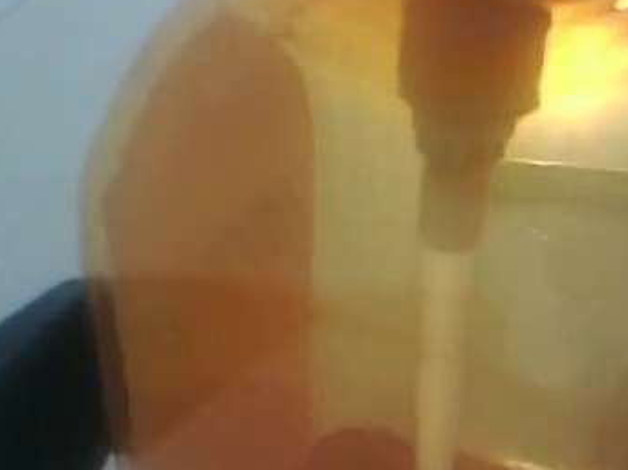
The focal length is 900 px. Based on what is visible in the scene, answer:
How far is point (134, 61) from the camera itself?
0.50m

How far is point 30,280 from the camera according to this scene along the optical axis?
0.37m

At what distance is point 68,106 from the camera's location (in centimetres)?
46.3

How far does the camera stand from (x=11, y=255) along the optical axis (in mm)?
380

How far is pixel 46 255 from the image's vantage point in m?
0.38

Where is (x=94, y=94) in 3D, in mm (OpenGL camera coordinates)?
(-113, 73, -473)

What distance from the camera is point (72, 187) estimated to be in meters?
0.41

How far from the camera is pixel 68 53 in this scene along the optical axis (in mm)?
506

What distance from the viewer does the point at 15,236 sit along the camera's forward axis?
38.8 centimetres

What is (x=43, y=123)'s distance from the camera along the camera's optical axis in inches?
17.85

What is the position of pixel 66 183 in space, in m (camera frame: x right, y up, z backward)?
(-0.109, 0.024, -0.415)
